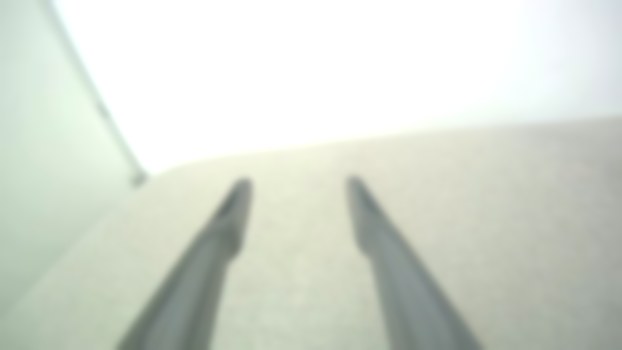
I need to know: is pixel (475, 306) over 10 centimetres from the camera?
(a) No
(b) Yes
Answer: b
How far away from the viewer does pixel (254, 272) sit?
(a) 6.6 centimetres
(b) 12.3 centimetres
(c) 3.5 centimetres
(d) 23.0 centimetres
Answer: d
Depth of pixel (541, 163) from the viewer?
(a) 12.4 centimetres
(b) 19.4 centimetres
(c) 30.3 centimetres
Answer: c
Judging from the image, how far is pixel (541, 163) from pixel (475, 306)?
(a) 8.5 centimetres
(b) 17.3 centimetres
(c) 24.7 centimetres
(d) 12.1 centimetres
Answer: c
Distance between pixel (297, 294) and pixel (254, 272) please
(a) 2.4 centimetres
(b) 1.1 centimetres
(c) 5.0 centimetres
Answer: c
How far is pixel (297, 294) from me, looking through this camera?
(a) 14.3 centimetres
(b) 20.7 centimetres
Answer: b
